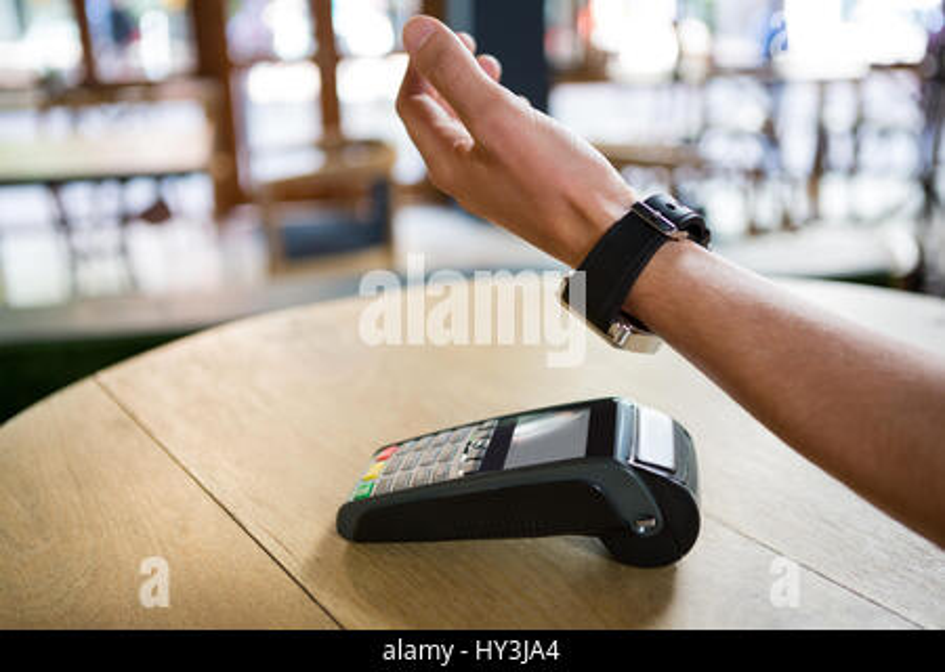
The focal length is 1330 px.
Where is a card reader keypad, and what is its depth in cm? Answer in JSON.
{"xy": [427, 460], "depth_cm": 64.1}
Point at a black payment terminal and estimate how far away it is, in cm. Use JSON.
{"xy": [540, 484], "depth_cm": 58.7}
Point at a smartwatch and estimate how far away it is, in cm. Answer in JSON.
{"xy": [628, 265], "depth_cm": 57.6}
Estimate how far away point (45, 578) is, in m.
0.607
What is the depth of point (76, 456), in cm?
72.4
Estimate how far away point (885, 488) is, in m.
0.528
